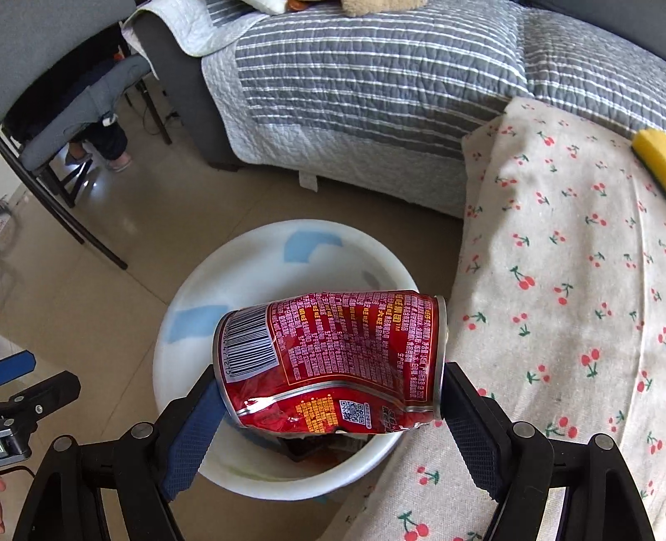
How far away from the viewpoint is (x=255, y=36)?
365mm

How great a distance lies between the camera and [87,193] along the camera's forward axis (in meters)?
0.983

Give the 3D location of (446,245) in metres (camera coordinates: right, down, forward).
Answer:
(0.197, -0.060, 0.511)

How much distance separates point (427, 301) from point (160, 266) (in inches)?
27.90

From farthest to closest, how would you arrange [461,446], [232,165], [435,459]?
[232,165]
[435,459]
[461,446]

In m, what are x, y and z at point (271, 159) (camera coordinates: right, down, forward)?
(-0.125, -0.242, 0.574)

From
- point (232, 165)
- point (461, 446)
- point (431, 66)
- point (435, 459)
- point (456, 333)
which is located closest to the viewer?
point (461, 446)

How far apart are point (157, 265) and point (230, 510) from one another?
55.9 centimetres

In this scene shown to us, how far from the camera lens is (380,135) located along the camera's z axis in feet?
1.309

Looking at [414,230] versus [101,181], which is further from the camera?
[101,181]

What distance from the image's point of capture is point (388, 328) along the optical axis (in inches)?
3.73

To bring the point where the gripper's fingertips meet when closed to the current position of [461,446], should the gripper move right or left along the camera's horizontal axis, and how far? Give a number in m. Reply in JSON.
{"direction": "right", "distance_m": 0.040}

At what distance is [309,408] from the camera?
0.326 ft

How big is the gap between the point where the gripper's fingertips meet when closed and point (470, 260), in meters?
0.112

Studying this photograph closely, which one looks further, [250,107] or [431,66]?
[250,107]

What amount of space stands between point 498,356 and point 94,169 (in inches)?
66.84

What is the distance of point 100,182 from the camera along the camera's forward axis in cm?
99.4

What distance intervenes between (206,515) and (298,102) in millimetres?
688

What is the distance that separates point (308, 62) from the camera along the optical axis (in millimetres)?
352

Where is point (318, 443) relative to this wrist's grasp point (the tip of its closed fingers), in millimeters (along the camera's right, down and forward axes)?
(-14, 99, 99)

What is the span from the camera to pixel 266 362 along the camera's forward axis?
99mm

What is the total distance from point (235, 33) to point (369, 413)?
56.6 centimetres

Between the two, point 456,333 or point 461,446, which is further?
point 456,333

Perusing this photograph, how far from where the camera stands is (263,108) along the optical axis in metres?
0.464

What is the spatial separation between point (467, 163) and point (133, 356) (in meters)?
0.690

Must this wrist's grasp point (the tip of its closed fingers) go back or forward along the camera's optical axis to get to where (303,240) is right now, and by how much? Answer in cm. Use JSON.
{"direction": "forward", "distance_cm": 9.4}

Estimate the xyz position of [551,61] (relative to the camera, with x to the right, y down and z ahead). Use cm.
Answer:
(25.8, -25.9, 22.2)
